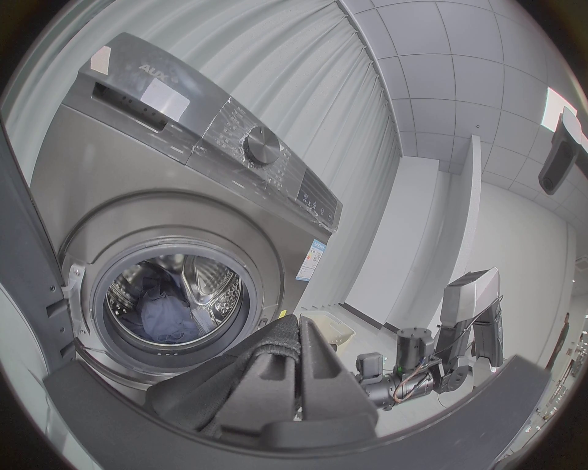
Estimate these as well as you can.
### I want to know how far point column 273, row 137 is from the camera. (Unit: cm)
22.6

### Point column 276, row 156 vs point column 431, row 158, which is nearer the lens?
point column 276, row 156

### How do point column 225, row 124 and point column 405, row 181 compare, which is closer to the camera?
point column 225, row 124

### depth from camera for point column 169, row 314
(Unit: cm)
37.5

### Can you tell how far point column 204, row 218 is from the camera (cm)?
21.7

